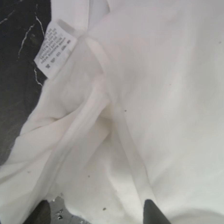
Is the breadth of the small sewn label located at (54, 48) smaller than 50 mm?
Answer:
yes
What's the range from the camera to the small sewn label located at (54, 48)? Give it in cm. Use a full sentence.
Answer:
The estimated depth of the small sewn label located at (54, 48) from the camera is 11.4 cm.
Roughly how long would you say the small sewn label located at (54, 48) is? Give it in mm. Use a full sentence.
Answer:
At its longest, the small sewn label located at (54, 48) measures roughly 31 mm.
